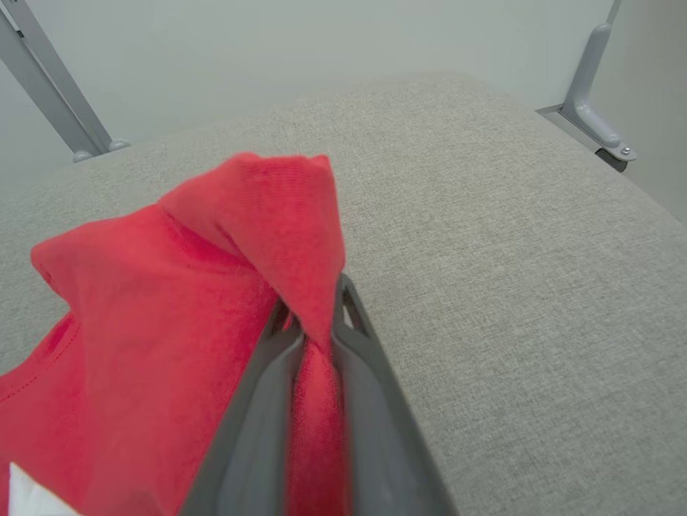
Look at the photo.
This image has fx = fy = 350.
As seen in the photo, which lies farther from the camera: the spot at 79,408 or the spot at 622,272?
The spot at 622,272
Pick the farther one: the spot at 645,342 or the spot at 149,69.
The spot at 149,69
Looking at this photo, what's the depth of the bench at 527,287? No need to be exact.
21 cm
